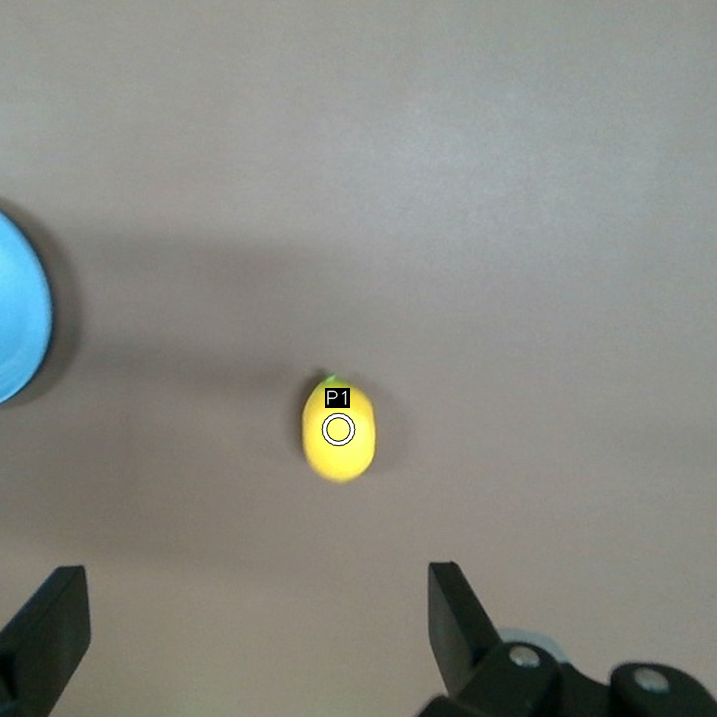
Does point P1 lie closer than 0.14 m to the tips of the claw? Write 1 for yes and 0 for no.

0

